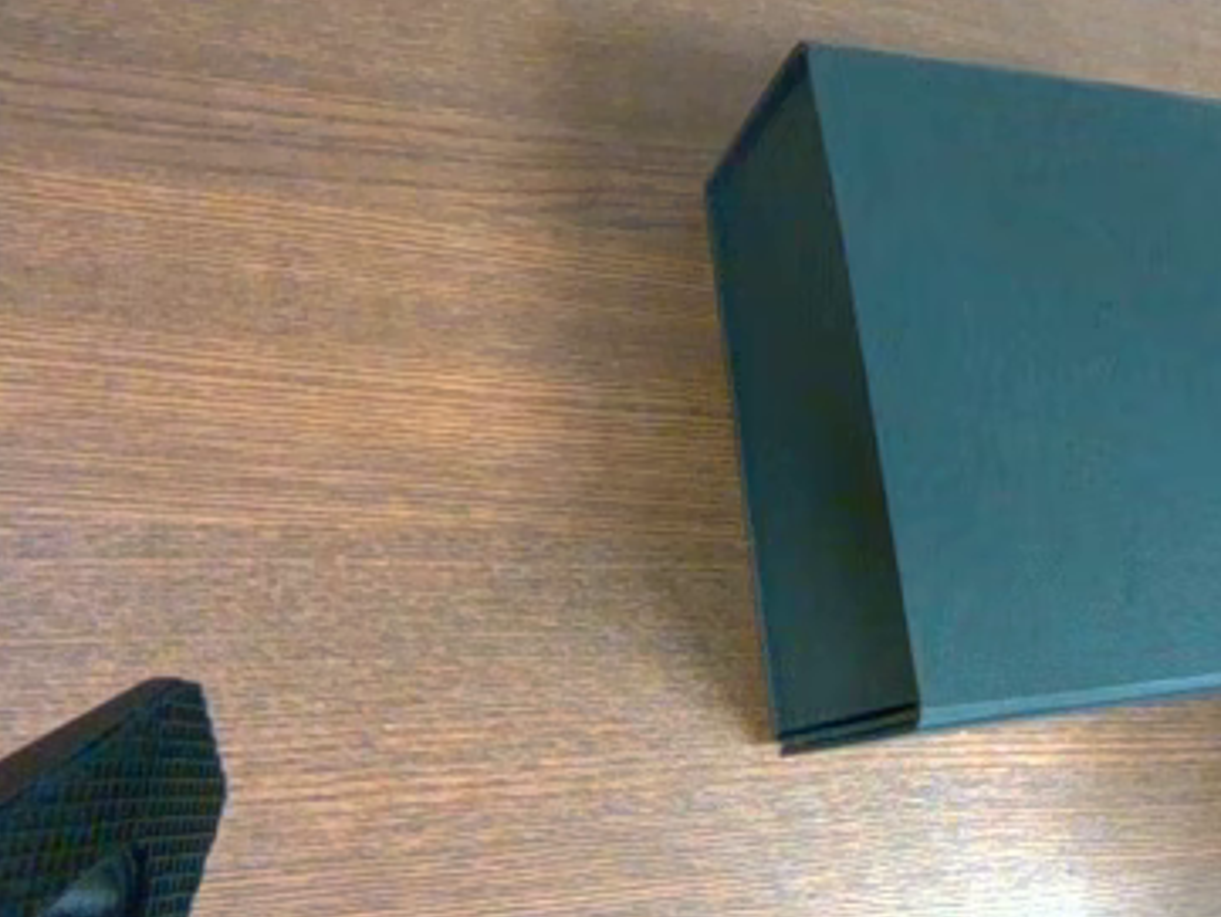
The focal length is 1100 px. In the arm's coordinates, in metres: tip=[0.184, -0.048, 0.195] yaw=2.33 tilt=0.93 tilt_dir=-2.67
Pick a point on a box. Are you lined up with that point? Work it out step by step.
Box: at (1104, 499)
Spot straight below the gripper: (434, 798)
Gap right in the picture ≈ 0.148 m
Gap up in the picture ≈ 0.072 m
Picture right, in the arm's axes = (cos(yaw), sin(yaw)) = (cos(2.33), sin(2.33)) = (-0.688, 0.725)
Picture up, in the arm's axes = (-sin(yaw), cos(yaw)) = (-0.725, -0.688)
Move = gap right × picture right + gap up × picture up = 0.148 × (-0.688, 0.725) + 0.072 × (-0.725, -0.688) = (-0.154, 0.058) m
New position = tip + move = (0.184, -0.048) + (-0.154, 0.058) = (0.030, 0.010) m
Distance to move = √((-0.154)² + 0.058²) = 0.165 m
Lined up (within 0.02 m)? 0.165 ≥ 0.02, so no
